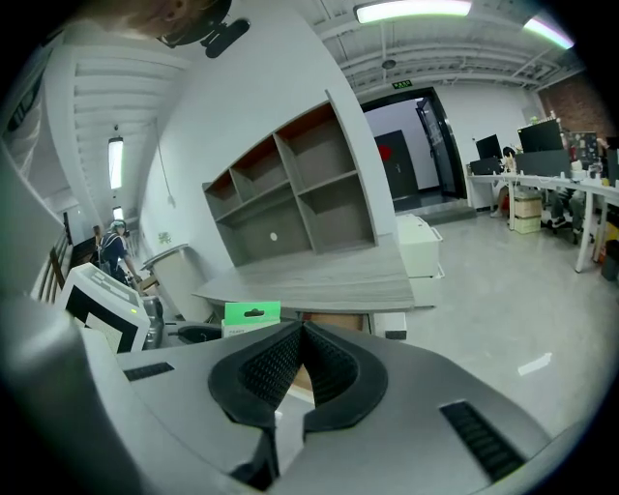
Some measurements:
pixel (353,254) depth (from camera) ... 50 cm
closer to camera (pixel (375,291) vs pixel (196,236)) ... pixel (375,291)
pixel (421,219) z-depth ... 111 cm
